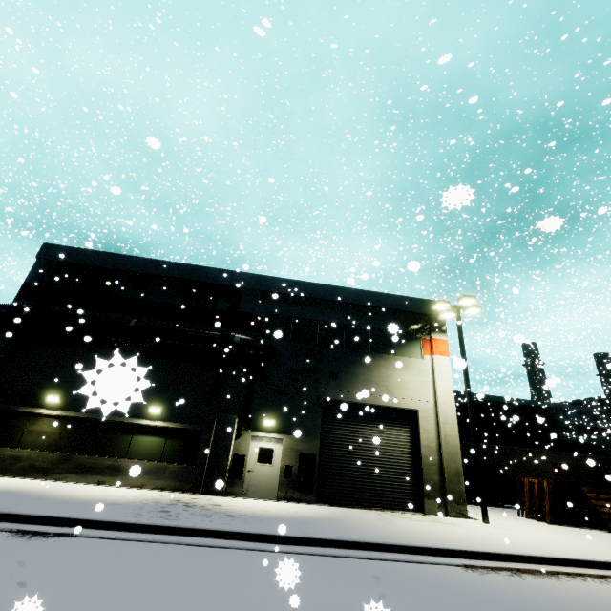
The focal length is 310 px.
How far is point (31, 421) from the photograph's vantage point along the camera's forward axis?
13.5m

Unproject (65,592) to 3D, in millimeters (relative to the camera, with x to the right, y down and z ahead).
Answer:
(-3478, 4156, 4426)

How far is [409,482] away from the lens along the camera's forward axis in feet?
47.9

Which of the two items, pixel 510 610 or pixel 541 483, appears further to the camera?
pixel 541 483

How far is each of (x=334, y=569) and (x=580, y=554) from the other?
7.91m

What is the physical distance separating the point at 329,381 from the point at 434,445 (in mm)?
6017

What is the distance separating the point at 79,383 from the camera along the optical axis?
14266 millimetres

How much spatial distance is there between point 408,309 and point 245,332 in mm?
9443

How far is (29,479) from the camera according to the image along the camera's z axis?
11.6 metres

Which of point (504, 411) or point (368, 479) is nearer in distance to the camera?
point (368, 479)

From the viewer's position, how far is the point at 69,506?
8250 millimetres

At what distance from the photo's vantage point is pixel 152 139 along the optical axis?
3.42 meters

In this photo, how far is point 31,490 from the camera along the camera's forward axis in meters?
9.80

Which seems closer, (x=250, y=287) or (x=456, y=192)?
(x=456, y=192)

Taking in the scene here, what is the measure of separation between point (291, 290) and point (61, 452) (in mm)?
12805

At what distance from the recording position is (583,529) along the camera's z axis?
1355 cm

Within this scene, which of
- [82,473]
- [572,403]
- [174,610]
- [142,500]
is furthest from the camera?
[572,403]

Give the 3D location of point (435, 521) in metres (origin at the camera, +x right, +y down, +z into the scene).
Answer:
(4.96, 8.23, 11.63)

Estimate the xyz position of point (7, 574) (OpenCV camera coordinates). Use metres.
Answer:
(-4.68, 4.21, 4.79)

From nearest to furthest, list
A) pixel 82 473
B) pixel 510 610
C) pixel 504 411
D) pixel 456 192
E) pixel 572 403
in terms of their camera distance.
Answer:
pixel 456 192, pixel 510 610, pixel 82 473, pixel 504 411, pixel 572 403

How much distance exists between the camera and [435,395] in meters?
16.2

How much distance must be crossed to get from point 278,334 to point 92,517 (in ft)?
21.1

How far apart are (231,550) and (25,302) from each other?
15970mm
